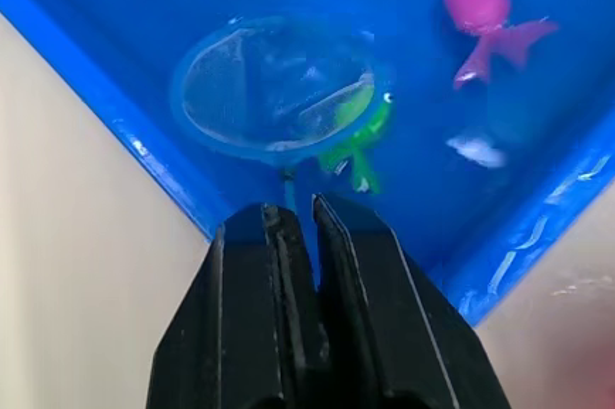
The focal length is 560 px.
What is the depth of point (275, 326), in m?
0.061
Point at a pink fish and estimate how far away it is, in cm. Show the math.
Pixel: (479, 4)
Edges: (462, 31), (552, 21)
Apparent size = sqrt((552 - 462)**2 + (31 - 21)**2) = 91 px
Actual size ~ 2.7 cm
Depth = focal length * actual size / apparent size = 560 * 2.7 / 91 = 16.6 cm
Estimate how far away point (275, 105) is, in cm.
17.9
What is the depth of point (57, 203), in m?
0.236
